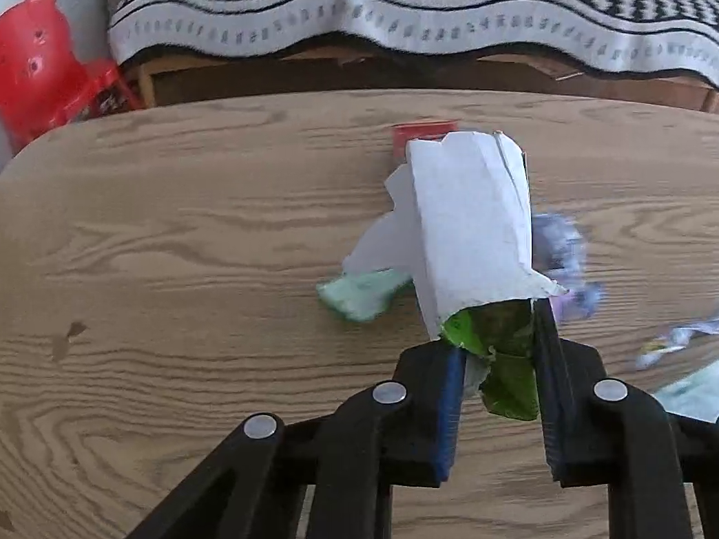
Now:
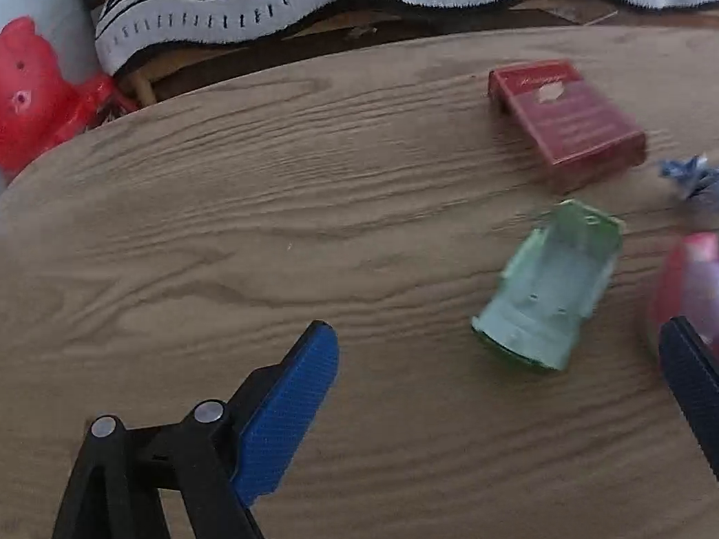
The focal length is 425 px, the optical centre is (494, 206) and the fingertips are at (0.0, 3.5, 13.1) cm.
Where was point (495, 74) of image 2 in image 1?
[396, 131]
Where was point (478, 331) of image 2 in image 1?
[321, 293]
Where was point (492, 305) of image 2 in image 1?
[338, 278]
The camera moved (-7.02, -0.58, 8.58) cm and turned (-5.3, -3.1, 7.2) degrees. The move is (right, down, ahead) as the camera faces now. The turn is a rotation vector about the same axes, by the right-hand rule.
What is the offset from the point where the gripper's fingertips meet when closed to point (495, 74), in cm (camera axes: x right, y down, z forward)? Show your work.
Same point in image 1: (396, 131)
Lens distortion: small
Without the rotation = (396, 131) rotated by (5.3, 3.1, -7.2) degrees = (407, 103)
Shift in x = 407 - 495 = -88 px
Pixels from centre = 407 - 494 = -87 px
Depth = (focal length * move right - pixels from centre * move ahead) / shift = (425 * (-7.02) - (-87) * 8.58) / (-88) = (-2983.5 - (-746.46)) / (-88) = -2237.04 / (-88) = 25.4 cm
Right of the camera: about 0.1 cm
Down from the camera: about -8.1 cm
Offset = (right, down, depth) - fingertips = (0.1, -8.1, 25.4) - (0.0, 3.5, 13.1) = (0.1, -11.6, 12.3) cm
Would closing now pinch that exact spot? no
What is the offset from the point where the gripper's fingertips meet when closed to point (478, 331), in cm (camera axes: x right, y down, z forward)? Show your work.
Same point in image 1: (321, 293)
Lens distortion: too large to triangulate
Estimated depth: about 13.9 cm
Right of the camera = (x - centre x) * depth / focal length = (478 - 494) * 13.9 / 425 = -0.5 cm
Down from the camera = (y - centre y) * depth / focal length = (331 - 206) * 13.9 / 425 = 4.1 cm
Offset = (right, down, depth) - fingertips = (-0.5, 4.1, 13.9) - (0.0, 3.5, 13.1) = (-0.5, 0.6, 0.8) cm
Would closing now pinch that exact spot? maybe
